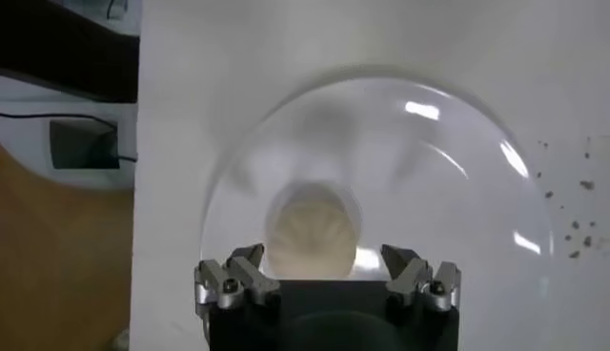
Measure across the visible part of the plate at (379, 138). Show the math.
Real size ~ 30.7 cm
Opposite edges: (240, 144), (551, 255)
Size in the image = sqrt((551 - 240)**2 + (255 - 144)**2) = 330 px
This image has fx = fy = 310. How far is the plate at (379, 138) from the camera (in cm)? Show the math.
Distance from the camera = focal length * real size / size in the image = 310 * 30.7 / 330 = 28.8 cm
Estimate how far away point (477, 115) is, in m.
0.283
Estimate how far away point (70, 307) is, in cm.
96.6
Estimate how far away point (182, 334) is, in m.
0.284
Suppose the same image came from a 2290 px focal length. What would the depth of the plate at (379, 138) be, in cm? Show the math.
Distance from the camera = focal length * real size / size in the image = 2290 * 30.7 / 330 = 213.0 cm
